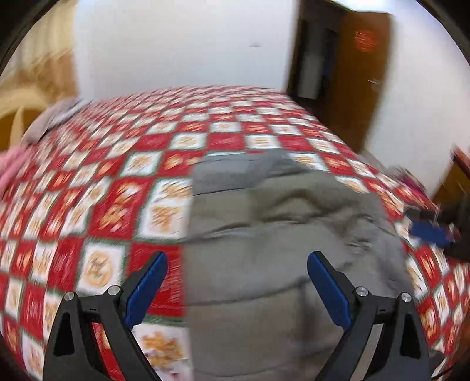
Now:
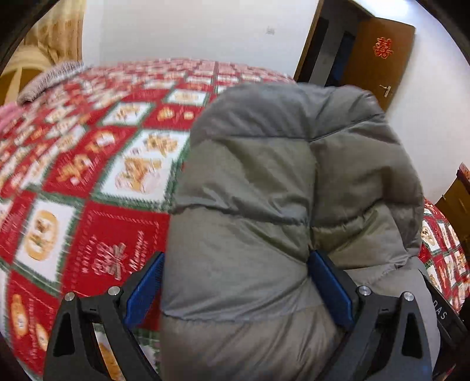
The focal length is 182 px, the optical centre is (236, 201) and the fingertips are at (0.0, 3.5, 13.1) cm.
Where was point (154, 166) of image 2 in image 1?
[174, 211]
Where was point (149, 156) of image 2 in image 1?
[168, 202]
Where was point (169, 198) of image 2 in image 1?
[189, 234]
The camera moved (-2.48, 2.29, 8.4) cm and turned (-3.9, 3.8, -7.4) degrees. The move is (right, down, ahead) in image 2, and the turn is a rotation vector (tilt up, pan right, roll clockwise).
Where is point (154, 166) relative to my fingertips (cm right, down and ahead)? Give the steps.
Same point in image 1: (174, 211)
Lens distortion: too large to triangulate
Estimated depth ≈ 18.4 cm
Right of the camera ≈ -9.0 cm
Down from the camera ≈ -3.9 cm
From the fingertips = (right, down, depth) − fingertips = (-9.0, -3.9, 18.4) − (0.0, 3.5, 13.1) = (-9.0, -7.4, 5.3) cm
Between the fingers? no
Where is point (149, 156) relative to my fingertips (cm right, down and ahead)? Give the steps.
Same point in image 1: (168, 202)
Lens distortion: too large to triangulate
Estimated depth ≈ 19.3 cm
Right of the camera ≈ -10.2 cm
Down from the camera ≈ -5.4 cm
From the fingertips = (right, down, depth) − fingertips = (-10.2, -5.4, 19.3) − (0.0, 3.5, 13.1) = (-10.2, -8.9, 6.2) cm
Between the fingers? no
